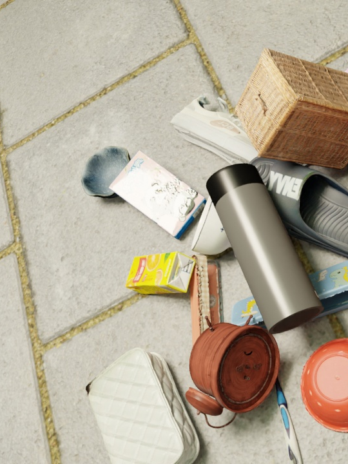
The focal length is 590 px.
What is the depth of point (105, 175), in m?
1.089
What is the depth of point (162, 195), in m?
1.024
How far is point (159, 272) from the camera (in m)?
0.945
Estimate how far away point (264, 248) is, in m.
0.805
